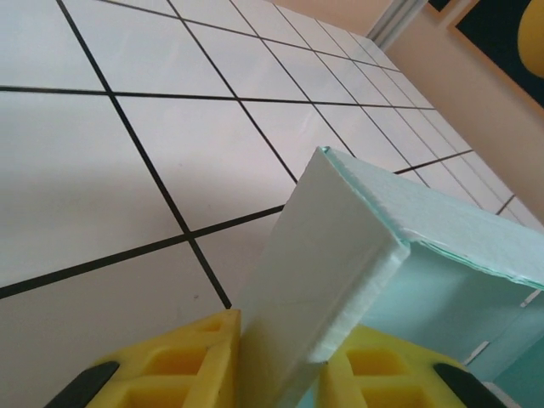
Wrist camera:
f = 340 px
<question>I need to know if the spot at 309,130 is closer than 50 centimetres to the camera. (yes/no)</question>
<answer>yes</answer>
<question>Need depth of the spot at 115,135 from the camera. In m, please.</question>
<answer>0.178 metres</answer>
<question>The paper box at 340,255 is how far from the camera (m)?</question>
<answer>0.067 metres</answer>
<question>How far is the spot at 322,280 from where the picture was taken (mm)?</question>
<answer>69 millimetres</answer>
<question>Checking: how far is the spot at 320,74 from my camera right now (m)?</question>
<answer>0.399 metres</answer>
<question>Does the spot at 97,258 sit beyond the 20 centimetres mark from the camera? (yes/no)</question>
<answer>no</answer>
